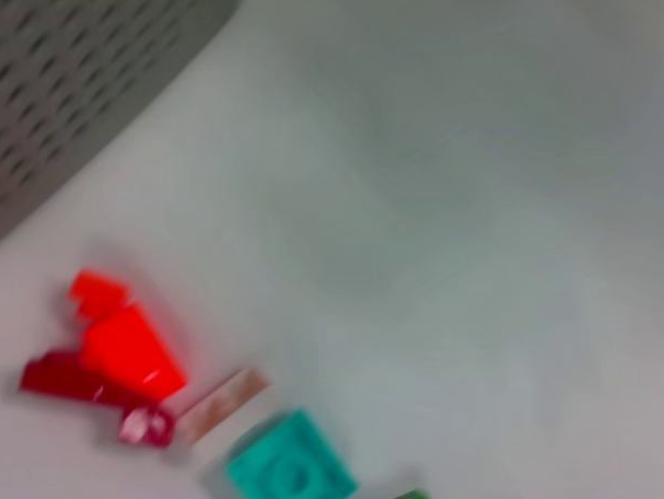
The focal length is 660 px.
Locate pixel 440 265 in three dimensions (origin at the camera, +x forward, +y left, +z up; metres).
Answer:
(0.250, -0.041, -0.006)

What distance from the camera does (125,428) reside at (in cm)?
20.5

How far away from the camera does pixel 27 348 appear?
0.706 feet

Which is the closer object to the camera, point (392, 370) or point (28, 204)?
point (28, 204)

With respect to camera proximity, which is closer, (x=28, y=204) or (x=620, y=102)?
(x=28, y=204)

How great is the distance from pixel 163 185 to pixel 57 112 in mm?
64

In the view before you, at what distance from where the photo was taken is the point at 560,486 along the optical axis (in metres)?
0.242

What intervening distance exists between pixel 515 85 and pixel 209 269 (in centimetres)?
14.5

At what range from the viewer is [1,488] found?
205 mm

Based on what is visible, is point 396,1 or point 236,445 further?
point 396,1

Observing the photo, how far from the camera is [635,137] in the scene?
0.280 meters

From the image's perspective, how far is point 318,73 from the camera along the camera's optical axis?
0.257 metres

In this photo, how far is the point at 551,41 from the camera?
28.3 centimetres

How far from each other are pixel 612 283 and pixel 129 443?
0.187m

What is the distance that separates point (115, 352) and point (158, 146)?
0.249 ft

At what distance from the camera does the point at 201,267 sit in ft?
0.761

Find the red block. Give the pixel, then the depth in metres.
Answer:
(130, 349), 0.208 metres

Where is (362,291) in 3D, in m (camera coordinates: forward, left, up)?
(0.242, -0.011, -0.015)
